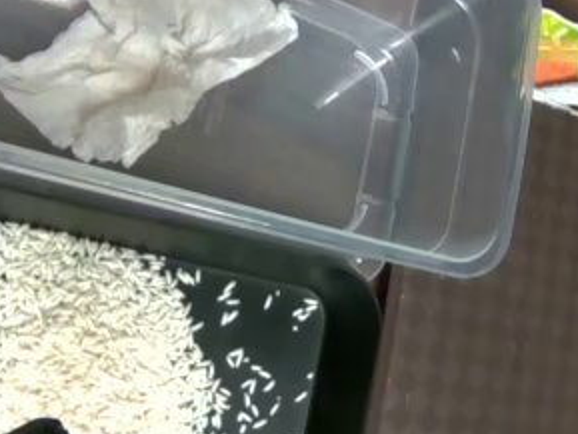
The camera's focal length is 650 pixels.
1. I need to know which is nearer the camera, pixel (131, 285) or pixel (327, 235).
Pixel (327, 235)
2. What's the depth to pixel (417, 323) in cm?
33.9 cm
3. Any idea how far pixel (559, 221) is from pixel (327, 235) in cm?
22.1 cm
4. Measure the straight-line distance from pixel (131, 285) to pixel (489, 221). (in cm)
15.5 cm
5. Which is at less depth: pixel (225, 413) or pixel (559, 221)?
Pixel (225, 413)
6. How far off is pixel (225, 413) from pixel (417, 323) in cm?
10.9 cm
